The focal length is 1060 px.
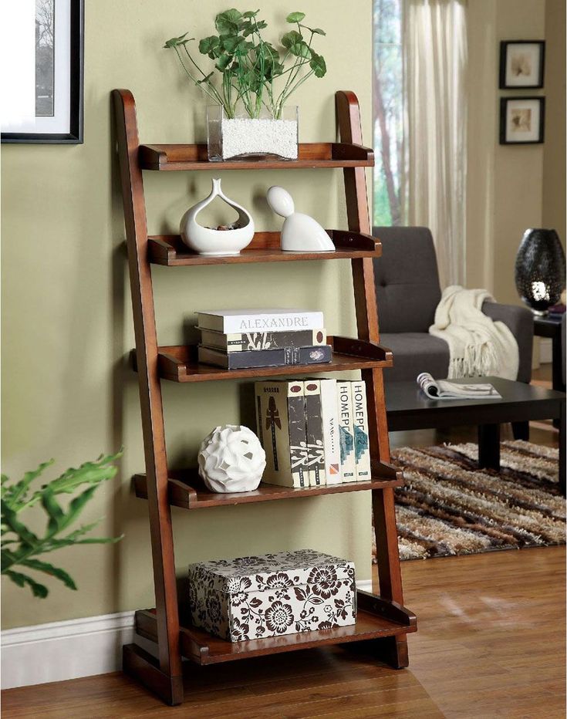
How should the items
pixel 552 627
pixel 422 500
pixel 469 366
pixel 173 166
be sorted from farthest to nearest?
pixel 469 366 > pixel 422 500 > pixel 552 627 > pixel 173 166

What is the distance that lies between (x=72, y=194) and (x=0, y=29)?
395 millimetres

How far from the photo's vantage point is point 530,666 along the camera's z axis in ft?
8.63

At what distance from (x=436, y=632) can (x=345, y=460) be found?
619 mm

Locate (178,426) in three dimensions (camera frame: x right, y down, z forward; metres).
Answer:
(-0.26, 0.17, 2.65)

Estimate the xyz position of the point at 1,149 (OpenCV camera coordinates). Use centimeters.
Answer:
(-65, -48, 243)

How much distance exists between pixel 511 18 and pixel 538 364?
98.3 inches

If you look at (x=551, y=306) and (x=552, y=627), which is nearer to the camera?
(x=552, y=627)

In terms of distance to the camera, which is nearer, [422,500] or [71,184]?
[71,184]

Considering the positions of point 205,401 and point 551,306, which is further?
point 551,306

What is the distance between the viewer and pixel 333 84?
2713 mm

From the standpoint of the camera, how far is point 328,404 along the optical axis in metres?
2.58

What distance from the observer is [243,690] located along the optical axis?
8.23 feet

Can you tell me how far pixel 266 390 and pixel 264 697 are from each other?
73 centimetres

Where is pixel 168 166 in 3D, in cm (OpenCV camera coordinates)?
(-25, -43, 234)

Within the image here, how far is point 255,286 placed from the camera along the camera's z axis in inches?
107

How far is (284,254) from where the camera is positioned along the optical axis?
2.48m

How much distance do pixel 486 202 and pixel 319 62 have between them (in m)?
5.36

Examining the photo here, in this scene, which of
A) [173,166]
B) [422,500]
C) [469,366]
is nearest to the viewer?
[173,166]

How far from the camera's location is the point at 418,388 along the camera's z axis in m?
4.46

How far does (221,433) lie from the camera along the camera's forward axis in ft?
8.20

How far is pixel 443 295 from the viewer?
6027 millimetres

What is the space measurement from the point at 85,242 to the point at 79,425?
17.3 inches
